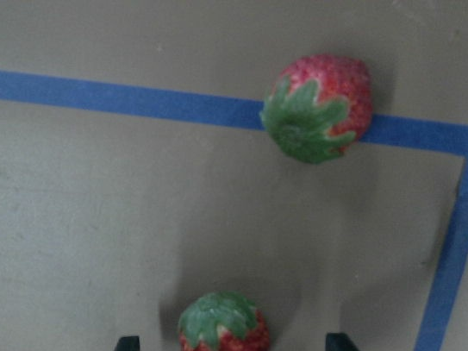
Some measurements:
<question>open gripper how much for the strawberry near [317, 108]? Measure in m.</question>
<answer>I'd say 0.035 meters.</answer>
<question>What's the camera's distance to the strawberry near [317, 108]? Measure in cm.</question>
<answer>Around 10.9 centimeters.</answer>
